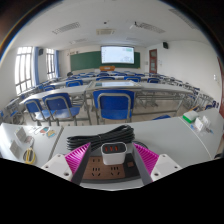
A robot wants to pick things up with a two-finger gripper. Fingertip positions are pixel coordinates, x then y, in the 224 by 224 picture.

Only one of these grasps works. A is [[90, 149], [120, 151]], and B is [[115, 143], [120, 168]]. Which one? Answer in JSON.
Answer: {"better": "B", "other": "finger_hits_object"}

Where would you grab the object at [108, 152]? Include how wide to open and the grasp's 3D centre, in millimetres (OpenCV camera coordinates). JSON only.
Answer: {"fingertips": [[97, 156], [130, 156]], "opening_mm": 70, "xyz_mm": [3, 96, 167]}

